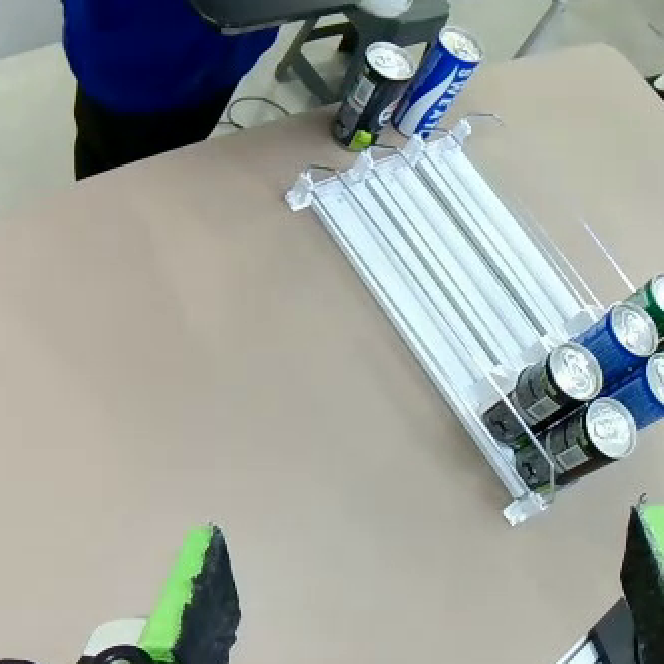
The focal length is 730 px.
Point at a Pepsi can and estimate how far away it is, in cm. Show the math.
Position in the image: (622, 340)
Endpoints: (599, 320), (639, 365)
Size in the image = sqrt((639 - 599)^2 + (365 - 320)^2) = 60 px
True size: about 5.2 cm
Distance from the camera = focal length * true size / size in the image = 730 * 5.2 / 60 = 63.3 cm
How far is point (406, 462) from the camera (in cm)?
62.2
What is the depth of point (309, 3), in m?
0.616
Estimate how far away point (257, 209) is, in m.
0.674
